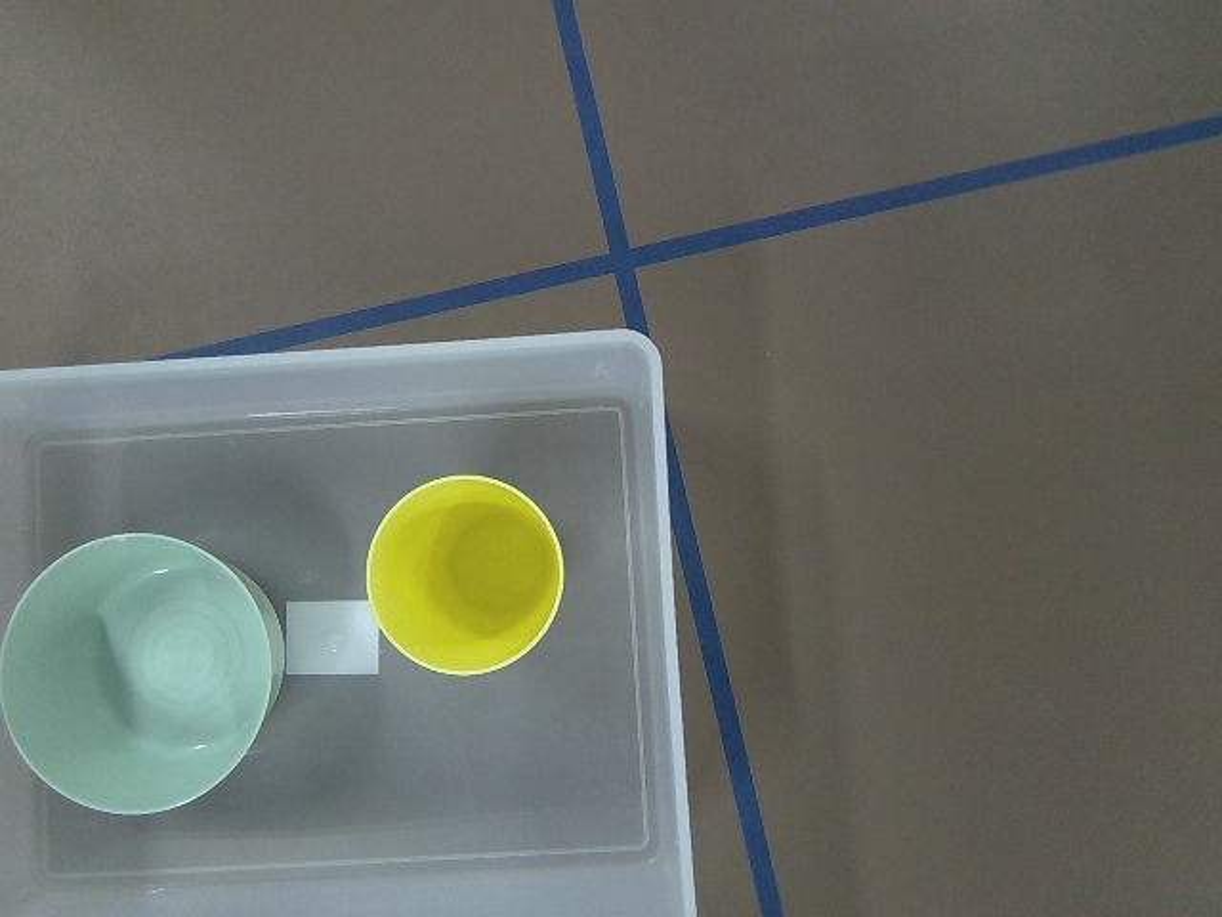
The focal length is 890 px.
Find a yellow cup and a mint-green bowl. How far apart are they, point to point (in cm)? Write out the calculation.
Yellow cup: at (464, 572), depth: about 41.8 cm
Mint-green bowl: at (142, 654), depth: about 42.1 cm
Offset across the image: about 15.8 cm
Depth offset = 42.1 - 41.8 = 0.3 cm
Distance = sqrt(offset across the image^2 + depth offset^2) = sqrt(15.8^2 + 0.3^2) = 15.8 cm
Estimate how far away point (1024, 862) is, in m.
0.407
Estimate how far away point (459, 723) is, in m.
0.419
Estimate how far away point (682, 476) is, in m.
0.424
